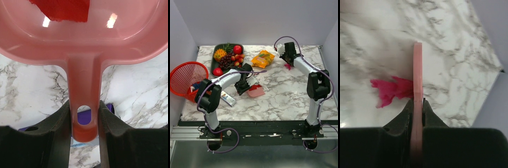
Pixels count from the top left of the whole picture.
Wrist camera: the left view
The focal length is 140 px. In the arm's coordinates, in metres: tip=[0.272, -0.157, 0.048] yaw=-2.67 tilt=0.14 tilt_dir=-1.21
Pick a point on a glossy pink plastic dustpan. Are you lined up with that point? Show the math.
Glossy pink plastic dustpan: at (83, 42)
Going straight down, the gripper lands at: (85, 103)
Error right in the image ~ 0.000 m
Error up in the image ~ 0.063 m
Image right, in the arm's axes = (cos(yaw), sin(yaw)) = (cos(-2.67), sin(-2.67)) = (-0.891, -0.454)
Image up, in the arm's axes = (-sin(yaw), cos(yaw)) = (0.454, -0.891)
Move = error right * image right + error up * image up = 0.000 * (-0.891, -0.454) + 0.063 * (0.454, -0.891) = (0.029, -0.056) m
New position = tip + move = (0.272, -0.157) + (0.029, -0.056) = (0.301, -0.213) m
Length of the move = sqrt(0.029**2 + (-0.056)**2) = 0.063 m
Lined up (within 0.02 m)? 0.063 >= 0.02, so no
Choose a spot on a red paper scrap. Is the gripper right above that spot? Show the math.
Red paper scrap: at (62, 8)
Going straight down, the gripper lands at: (85, 103)
Error right in the image ~ -0.015 m
Error up in the image ~ 0.088 m
Image right, in the arm's axes = (cos(yaw), sin(yaw)) = (cos(-2.67), sin(-2.67)) = (-0.891, -0.454)
Image up, in the arm's axes = (-sin(yaw), cos(yaw)) = (0.454, -0.891)
Move = error right * image right + error up * image up = -0.015 * (-0.891, -0.454) + 0.088 * (0.454, -0.891) = (0.053, -0.072) m
New position = tip + move = (0.272, -0.157) + (0.053, -0.072) = (0.325, -0.229) m
Length of the move = sqrt(0.053**2 + (-0.072)**2) = 0.089 m
Lined up (within 0.02 m)? 0.089 >= 0.02, so no
